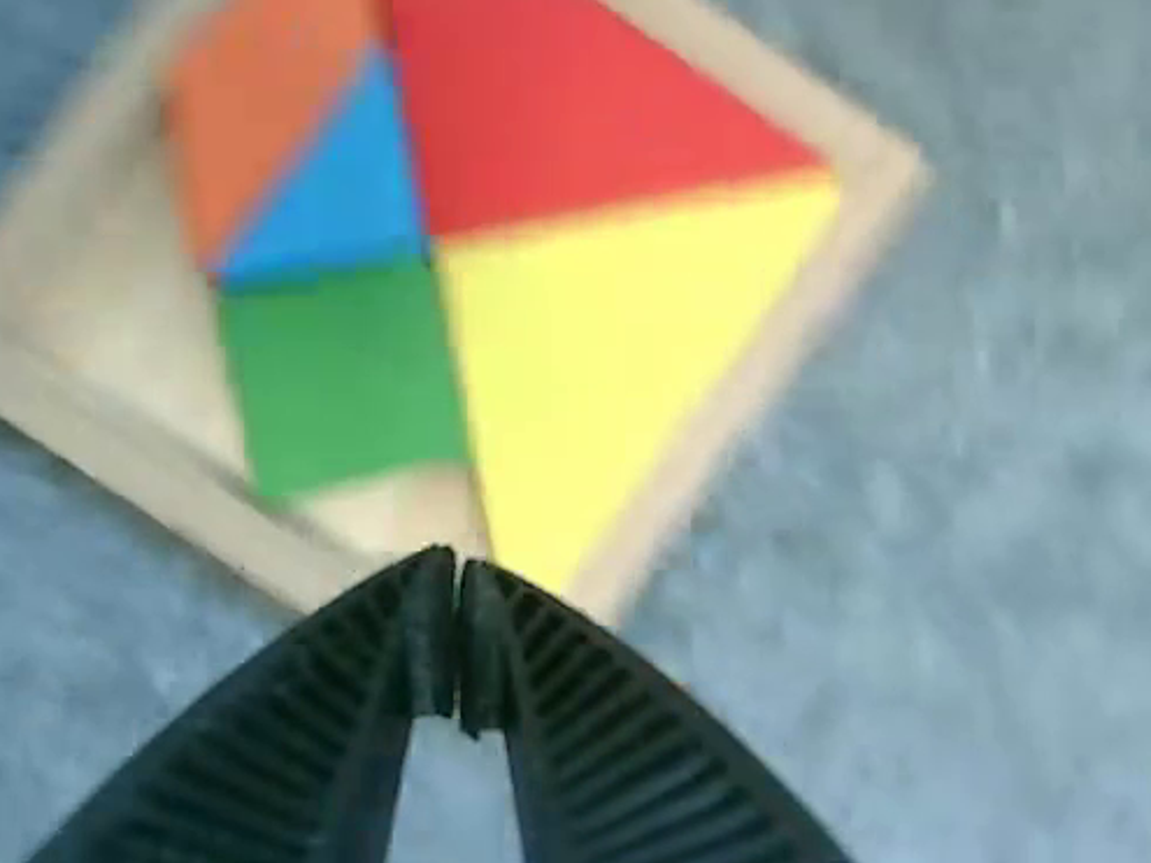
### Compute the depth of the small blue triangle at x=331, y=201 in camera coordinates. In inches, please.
It's about 6.6 inches away.

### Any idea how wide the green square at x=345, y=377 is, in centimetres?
It's about 3.5 centimetres across.

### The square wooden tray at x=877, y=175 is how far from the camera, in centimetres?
Around 17.5 centimetres.

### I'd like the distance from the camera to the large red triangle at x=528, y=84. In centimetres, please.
17.0 centimetres.

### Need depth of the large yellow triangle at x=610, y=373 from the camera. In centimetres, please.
That's 17.3 centimetres.

